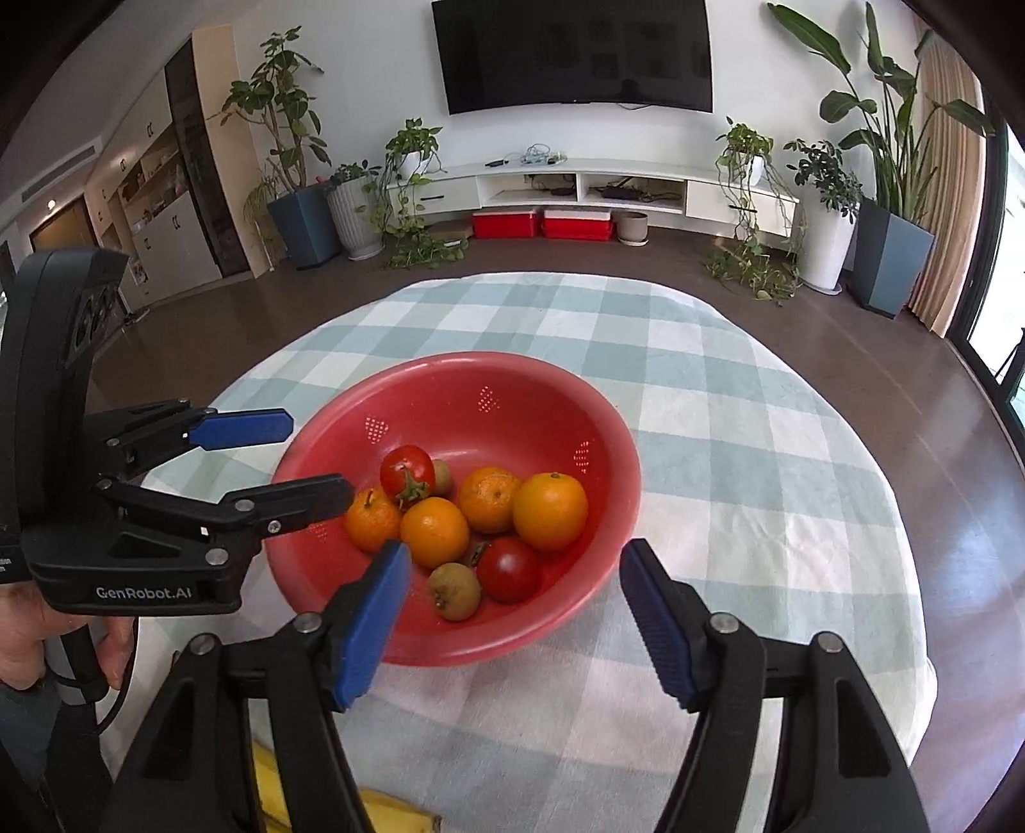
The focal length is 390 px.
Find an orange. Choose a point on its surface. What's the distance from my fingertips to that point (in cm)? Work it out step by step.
Where the fingertips would meet: pixel (517, 552), depth ≈ 12.9 cm
Orange: pixel (549, 507), depth ≈ 18.5 cm
Forward = object depth − fingertip depth = 18.5 − 12.9 = 5.6 cm
Right of the fingertips ≈ 1.6 cm
Down from the fingertips ≈ -0.6 cm
Distance = √(forward² + right² + down²) = √(5.6² + 1.6² + (-0.6)²) = 5.9 cm
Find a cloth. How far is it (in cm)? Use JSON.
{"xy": [767, 504], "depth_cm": 21.3}
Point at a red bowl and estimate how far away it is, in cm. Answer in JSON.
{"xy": [521, 414], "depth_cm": 25.3}
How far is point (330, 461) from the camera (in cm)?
22.6
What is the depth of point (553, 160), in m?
1.574
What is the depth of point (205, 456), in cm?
29.9
